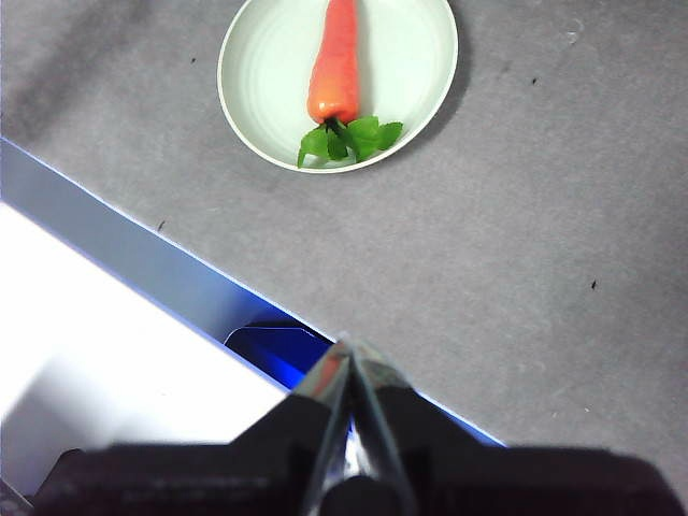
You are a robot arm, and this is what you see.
What distance separates the green plate at (419, 66) from the camera?
about 0.400m

At what distance from the camera does the point at (440, 367) appear?
about 0.356m

What's the range from the camera to the point at (338, 157)?
about 0.368m

Which of the point at (431, 316) and the point at (41, 119) is at the greater distance from the camera?
the point at (41, 119)

Can you tell me which is farther away, the point at (85, 49) or the point at (330, 305)?
the point at (85, 49)

quick q: the point at (20, 303) under 0.24m from the cam?
no

Can you estimate how far the point at (440, 367) is from the green plate at (419, 66)?
about 0.242m

